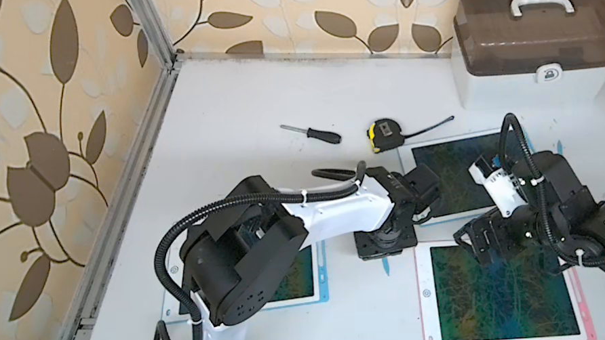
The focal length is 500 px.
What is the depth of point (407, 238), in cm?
83.7
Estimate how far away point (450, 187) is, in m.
1.002
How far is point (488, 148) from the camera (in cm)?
106.2
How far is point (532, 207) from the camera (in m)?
0.637
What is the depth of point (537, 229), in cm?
65.2
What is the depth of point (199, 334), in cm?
57.5
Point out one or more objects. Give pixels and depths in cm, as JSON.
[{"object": "pink writing tablet", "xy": [519, 297], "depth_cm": 86.5}, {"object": "brown lid storage box", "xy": [515, 53], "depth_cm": 109.2}, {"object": "black handled screwdriver", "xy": [333, 138], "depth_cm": 106.1}, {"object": "black yellow tape measure", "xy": [384, 133], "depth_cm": 104.8}]
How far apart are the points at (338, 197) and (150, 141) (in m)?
0.683
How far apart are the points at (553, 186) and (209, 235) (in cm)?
39.5
